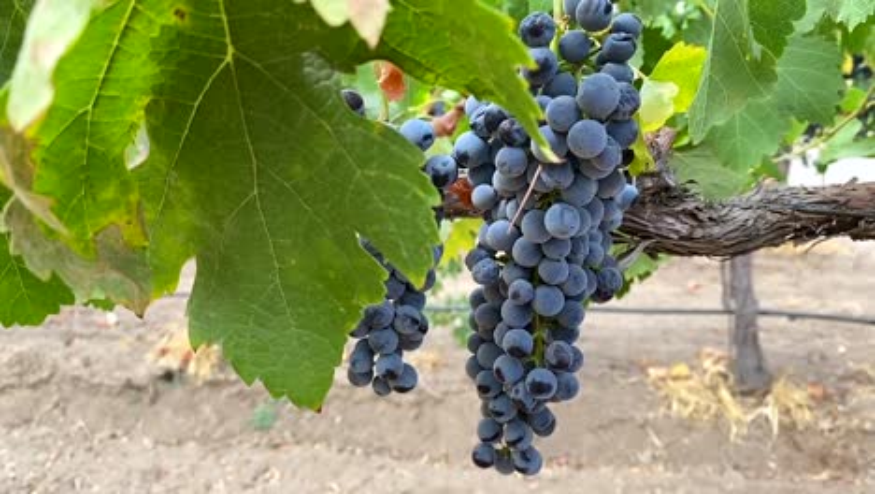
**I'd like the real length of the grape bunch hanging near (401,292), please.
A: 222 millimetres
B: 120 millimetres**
B

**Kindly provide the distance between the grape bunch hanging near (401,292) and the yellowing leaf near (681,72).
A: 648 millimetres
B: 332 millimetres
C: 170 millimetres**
C

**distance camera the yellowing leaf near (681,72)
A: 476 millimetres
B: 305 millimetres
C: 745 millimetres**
C

